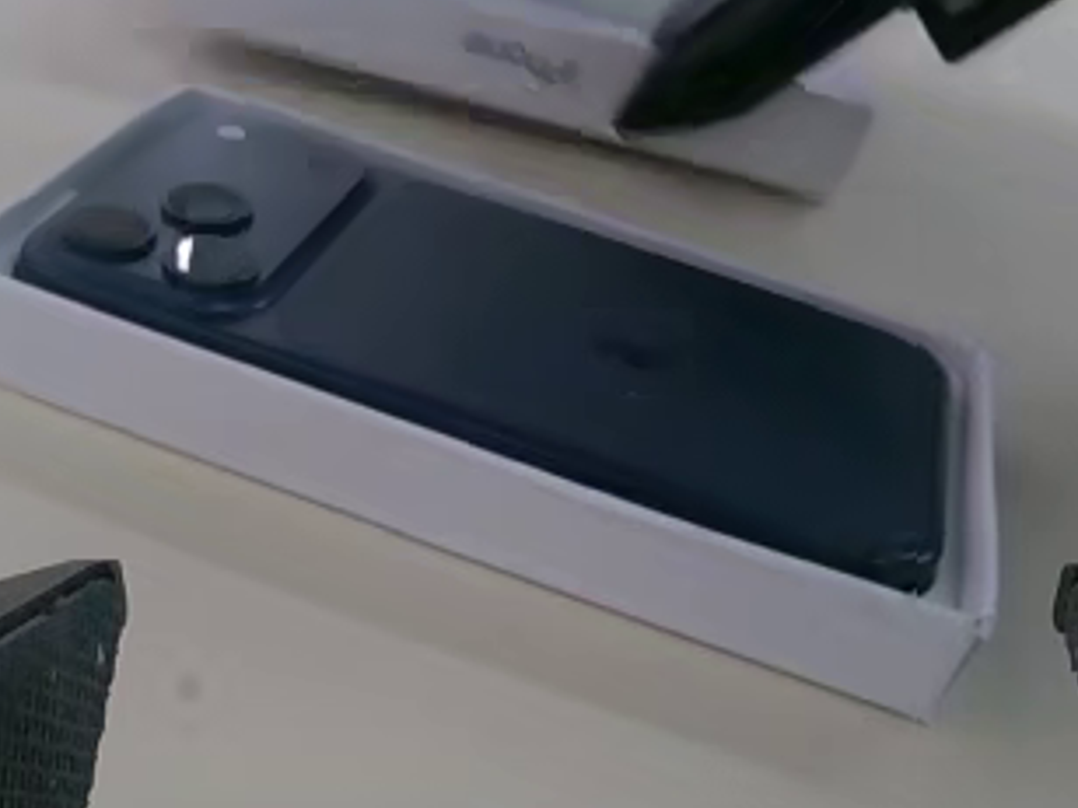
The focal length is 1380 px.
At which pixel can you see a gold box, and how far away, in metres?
I can't tell, because I don't see any gold box.
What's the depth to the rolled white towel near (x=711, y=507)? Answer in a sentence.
I don't see any rolled white towel in this image.
So how long's the shallow white box near (x=397, y=466)? Answer in a sentence.
The longest measurement of the shallow white box near (x=397, y=466) is around 0.169 meters.
